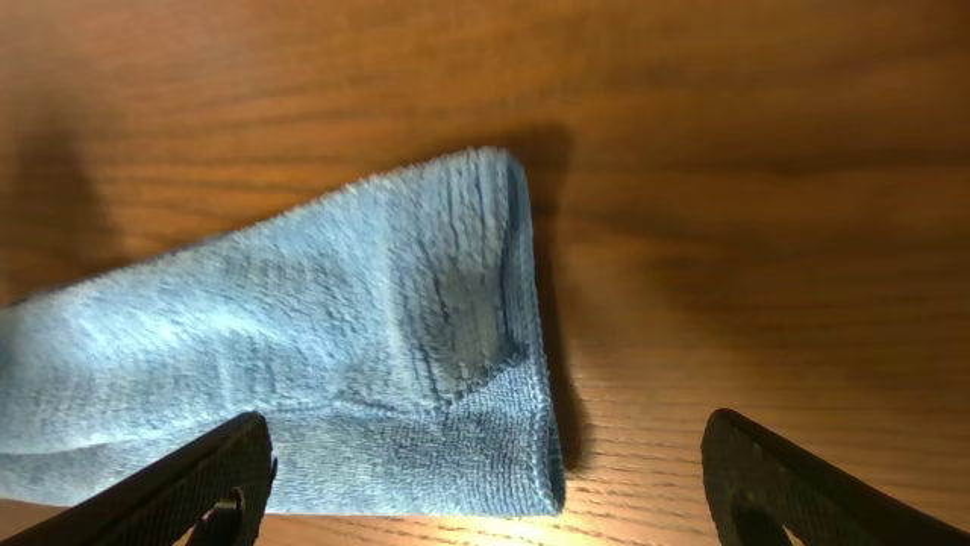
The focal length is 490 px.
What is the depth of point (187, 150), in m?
0.22
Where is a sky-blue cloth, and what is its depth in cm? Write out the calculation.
Location: (341, 319)
Opposite edges: (281, 216), (281, 511)
Apparent size = 511 - 216 = 295 px
Real size ≈ 10.5 cm
Distance from the camera = focal length · real size / apparent size = 490 · 10.5 / 295 = 17.4 cm
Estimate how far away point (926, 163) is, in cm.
11.9
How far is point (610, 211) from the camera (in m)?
0.15
